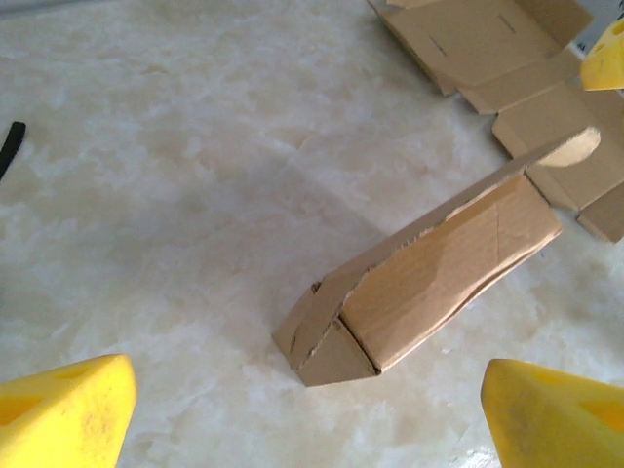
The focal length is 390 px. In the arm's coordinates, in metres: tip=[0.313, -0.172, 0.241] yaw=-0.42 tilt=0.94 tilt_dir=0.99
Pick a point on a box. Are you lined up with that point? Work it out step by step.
Box: pixel (382, 302)
Spot straight below the gripper: (243, 412)
Offset right in the image: about 0.053 m
Offset up in the image: about 0.044 m
Image right, in the arm's axes = (cos(yaw), sin(yaw)) = (cos(-0.42), sin(-0.42)) = (0.913, -0.408)
Image up, in the arm's axes = (-sin(yaw), cos(yaw)) = (0.408, 0.913)
Move = offset right * image right + offset up * image up = 0.053 * (0.913, -0.408) + 0.044 * (0.408, 0.913) = (0.066, 0.019) m
New position = tip + move = (0.313, -0.172) + (0.066, 0.019) = (0.379, -0.153) m
Distance to move = sqrt(0.066^2 + 0.019^2) = 0.069 m
Lined up (within 0.02 m)? 0.069 >= 0.02, so no
